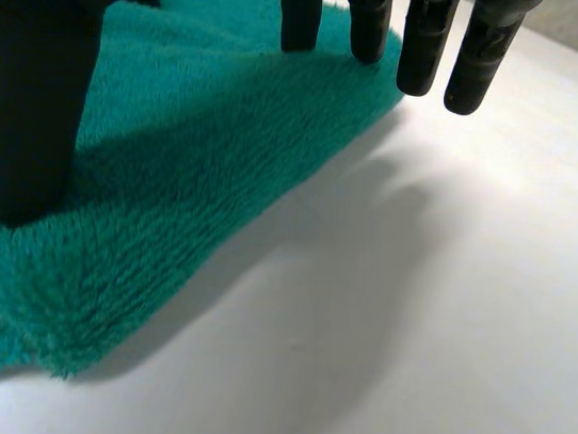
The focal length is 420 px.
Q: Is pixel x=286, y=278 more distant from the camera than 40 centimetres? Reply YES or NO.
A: NO.
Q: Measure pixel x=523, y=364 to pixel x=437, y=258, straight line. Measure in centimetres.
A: 5.4 centimetres.
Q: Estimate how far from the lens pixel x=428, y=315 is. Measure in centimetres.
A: 17.4 centimetres.
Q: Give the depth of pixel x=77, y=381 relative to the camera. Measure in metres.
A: 0.133 metres.
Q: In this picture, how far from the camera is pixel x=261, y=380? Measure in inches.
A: 5.7 inches.
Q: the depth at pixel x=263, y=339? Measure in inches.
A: 6.1 inches.
